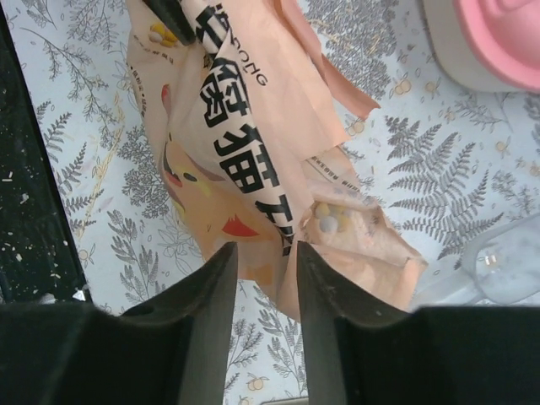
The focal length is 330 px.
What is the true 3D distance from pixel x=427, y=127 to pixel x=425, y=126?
0.002 m
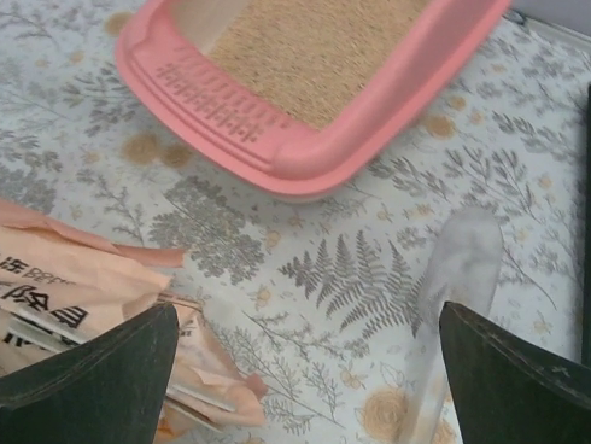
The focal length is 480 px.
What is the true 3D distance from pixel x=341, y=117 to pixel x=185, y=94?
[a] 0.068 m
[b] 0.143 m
[b]
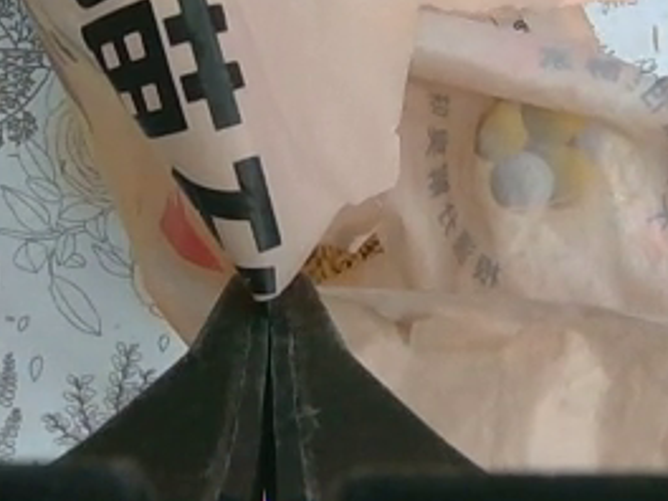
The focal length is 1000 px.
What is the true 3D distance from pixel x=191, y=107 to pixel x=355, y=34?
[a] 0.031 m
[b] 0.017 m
[a]
